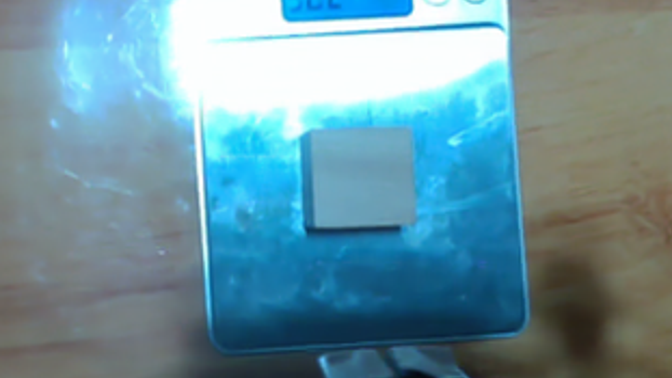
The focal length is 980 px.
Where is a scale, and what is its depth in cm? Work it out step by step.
Location: (348, 52)
Edge pixels: (197, 163), (516, 142)
Span in the image = sqrt((516 - 197)**2 + (163 - 142)**2) = 320 px
True span ~ 10.5 cm
Distance from the camera = focal length * true span / span in the image = 980 * 10.5 / 320 = 32.2 cm
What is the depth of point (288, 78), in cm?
32.0
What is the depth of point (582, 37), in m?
0.334
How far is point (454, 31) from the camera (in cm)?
32.2
